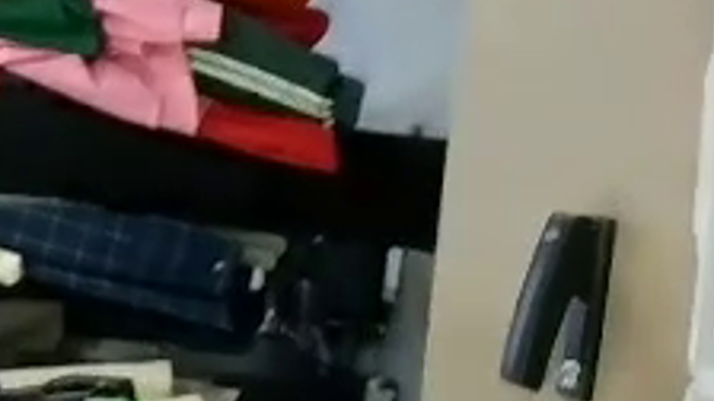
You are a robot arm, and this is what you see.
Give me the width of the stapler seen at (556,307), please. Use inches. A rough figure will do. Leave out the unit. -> 2
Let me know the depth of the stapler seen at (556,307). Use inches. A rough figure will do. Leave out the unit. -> 27
